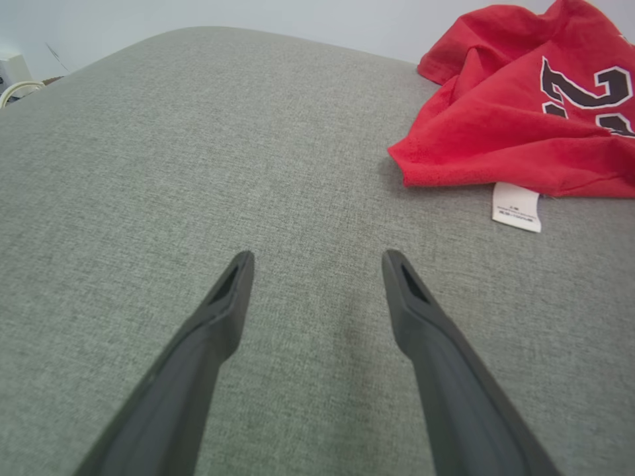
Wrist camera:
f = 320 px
**Identify the one closer to the camera: pixel (322,75) or pixel (542,160).**
pixel (542,160)

